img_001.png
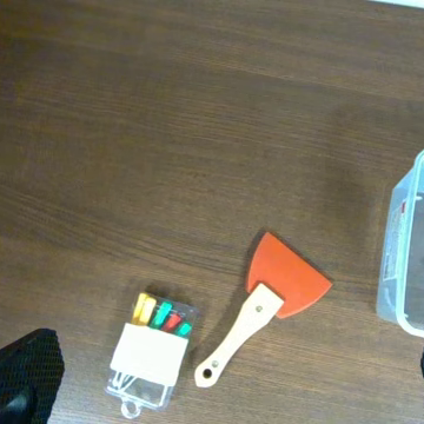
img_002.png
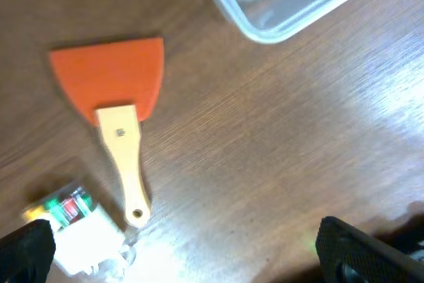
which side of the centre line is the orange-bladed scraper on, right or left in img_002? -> Left
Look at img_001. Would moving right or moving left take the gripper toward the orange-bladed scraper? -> Right
